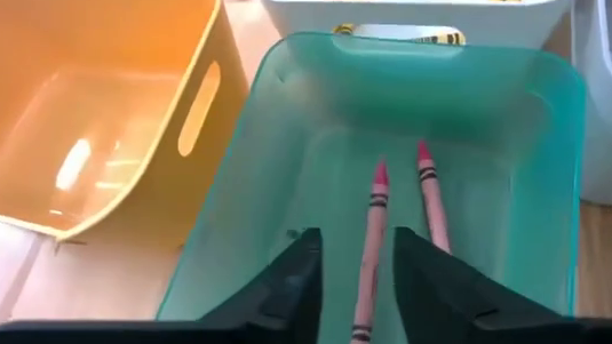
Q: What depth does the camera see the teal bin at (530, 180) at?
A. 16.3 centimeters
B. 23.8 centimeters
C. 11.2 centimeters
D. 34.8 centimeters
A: A
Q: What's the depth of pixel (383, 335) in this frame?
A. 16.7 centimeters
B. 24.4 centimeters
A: A
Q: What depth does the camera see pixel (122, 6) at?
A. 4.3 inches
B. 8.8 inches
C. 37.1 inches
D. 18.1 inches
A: B
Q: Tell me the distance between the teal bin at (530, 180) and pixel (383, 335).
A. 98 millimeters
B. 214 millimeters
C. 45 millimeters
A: A
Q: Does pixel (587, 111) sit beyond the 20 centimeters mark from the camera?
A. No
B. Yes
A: A
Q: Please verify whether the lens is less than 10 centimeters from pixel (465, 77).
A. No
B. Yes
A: A
